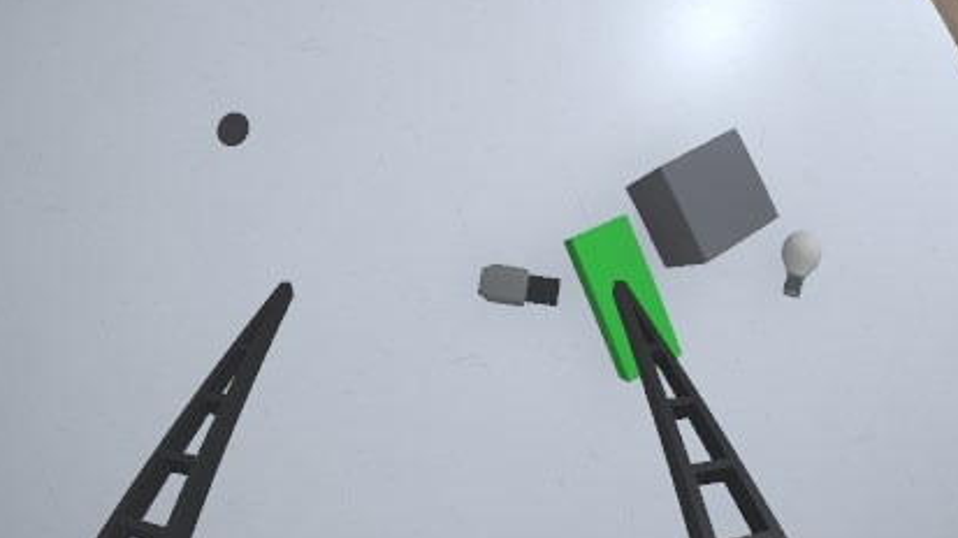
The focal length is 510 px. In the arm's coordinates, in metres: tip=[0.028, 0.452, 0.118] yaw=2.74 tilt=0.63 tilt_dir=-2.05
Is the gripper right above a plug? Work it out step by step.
Plug: pixel (516, 286)
Where the gripper would land, going straight down: (451, 289)
Gap right in the picture ≈ 0.032 m
Gap up in the picture ≈ 0.002 m
Picture right, in the arm's axes = (cos(yaw), sin(yaw)) = (cos(2.74), sin(2.74)) = (-0.920, 0.391)
Picture up, in the arm's axes = (-sin(yaw), cos(yaw)) = (-0.391, -0.920)
Move = gap right * picture right + gap up * picture up = 0.032 * (-0.920, 0.391) + 0.002 * (-0.391, -0.920) = (-0.030, 0.011) m
Goal = tip + move = (0.028, 0.452) + (-0.030, 0.011) = (-0.002, 0.463) m
Distance to move = sqrt((-0.030)^2 + 0.011^2) = 0.032 m
Lined up (within 0.02 m)? 0.032 >= 0.02, so no
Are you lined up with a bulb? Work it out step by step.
Bulb: pixel (799, 260)
Where the gripper would land, going straight down: (451, 289)
Gap right in the picture ≈ 0.199 m
Gap up in the picture ≈ 0.009 m
Picture right, in the arm's axes = (cos(yaw), sin(yaw)) = (cos(2.74), sin(2.74)) = (-0.920, 0.391)
Picture up, in the arm's axes = (-sin(yaw), cos(yaw)) = (-0.391, -0.920)
Move = gap right * picture right + gap up * picture up = 0.199 * (-0.920, 0.391) + 0.009 * (-0.391, -0.920) = (-0.187, 0.070) m
Goal = tip + move = (0.028, 0.452) + (-0.187, 0.070) = (-0.159, 0.522) m
Distance to move = sqrt((-0.187)^2 + 0.070^2) = 0.200 m
Lined up (within 0.02 m)? 0.200 >= 0.02, so no
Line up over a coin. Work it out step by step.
Coin: pixel (233, 128)
Where the gripper would land, going straight down: (451, 289)
Gap right in the picture ≈ -0.128 m
Gap up in the picture ≈ 0.090 m
Picture right, in the arm's axes = (cos(yaw), sin(yaw)) = (cos(2.74), sin(2.74)) = (-0.920, 0.391)
Picture up, in the arm's axes = (-sin(yaw), cos(yaw)) = (-0.391, -0.920)
Move = gap right * picture right + gap up * picture up = -0.128 * (-0.920, 0.391) + 0.090 * (-0.391, -0.920) = (0.083, -0.133) m
Goal = tip + move = (0.028, 0.452) + (0.083, -0.133) = (0.111, 0.319) m
Distance to move = sqrt(0.083^2 + (-0.133)^2) = 0.157 m
Lined up before moving (within 0.02 m)? 0.157 >= 0.02, so no
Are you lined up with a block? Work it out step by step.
Block: pixel (611, 263)
Where the gripper would land, going straight down: (451, 289)
Gap right in the picture ≈ 0.081 m
Gap up in the picture ≈ 0.012 m
Picture right, in the arm's axes = (cos(yaw), sin(yaw)) = (cos(2.74), sin(2.74)) = (-0.920, 0.391)
Picture up, in the arm's axes = (-sin(yaw), cos(yaw)) = (-0.391, -0.920)
Move = gap right * picture right + gap up * picture up = 0.081 * (-0.920, 0.391) + 0.012 * (-0.391, -0.920) = (-0.079, 0.021) m
Goal = tip + move = (0.028, 0.452) + (-0.079, 0.021) = (-0.051, 0.473) m
Distance to move = sqrt((-0.079)^2 + 0.021^2) = 0.082 m
Lined up (within 0.02 m)? 0.082 >= 0.02, so no
